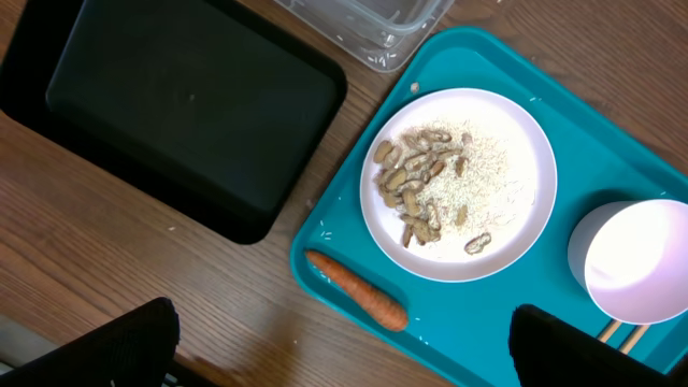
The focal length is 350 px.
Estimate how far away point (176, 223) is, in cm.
36.1
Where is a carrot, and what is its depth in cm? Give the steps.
Pixel: (383, 307)
Endpoints: (310, 250), (405, 326)
Size in the image = √((405 - 310)² + (326 - 250)²) = 122 px
Actual size ≈ 12.4 cm
Depth = focal length × actual size / size in the image = 350 × 12.4 / 122 = 35.6 cm
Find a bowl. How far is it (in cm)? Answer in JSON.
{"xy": [627, 242], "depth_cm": 35.0}
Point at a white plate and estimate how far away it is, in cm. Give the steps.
Pixel: (467, 103)
Endpoints: (360, 184), (556, 184)
Size in the image = 556 - 360 = 196 px
Actual size ≈ 18.7 cm
Depth = focal length × actual size / size in the image = 350 × 18.7 / 196 = 33.4 cm
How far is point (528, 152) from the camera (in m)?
0.34
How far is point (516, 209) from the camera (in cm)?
35.0
